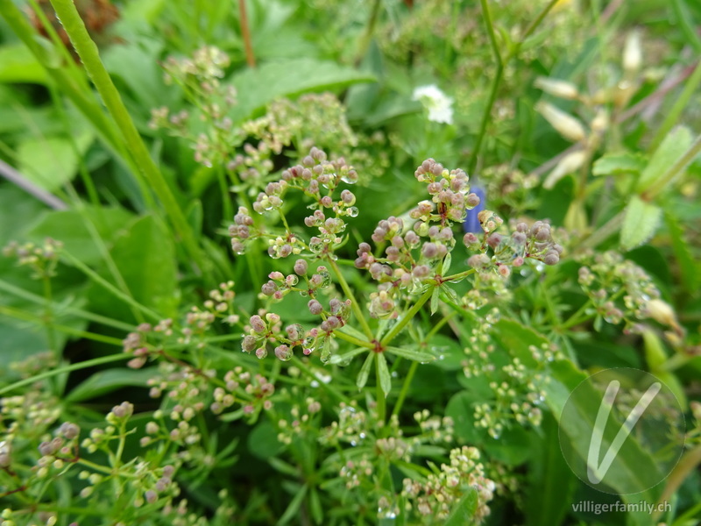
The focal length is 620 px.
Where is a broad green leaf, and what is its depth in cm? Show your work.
Location: (289, 82)
Edges: (238, 91), (371, 75)
Size in pixels = sqrt((371 - 238)^2 + (91 - 75)^2) = 134 px
Actual size ≈ 2.9 cm
Distance = focal length * actual size / size in pixels = 620 * 2.9 / 134 = 13.4 cm
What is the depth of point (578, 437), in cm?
10.2
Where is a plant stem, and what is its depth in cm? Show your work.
Location: (352, 299)
Edges: (330, 258), (371, 338)
Size in pixels = sqrt((371 - 330)^2 + (338 - 258)^2) = 90 px
Actual size ≈ 1.2 cm
Distance = focal length * actual size / size in pixels = 620 * 1.2 / 90 = 8.3 cm
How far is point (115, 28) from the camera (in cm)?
16.6
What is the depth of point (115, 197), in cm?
14.9
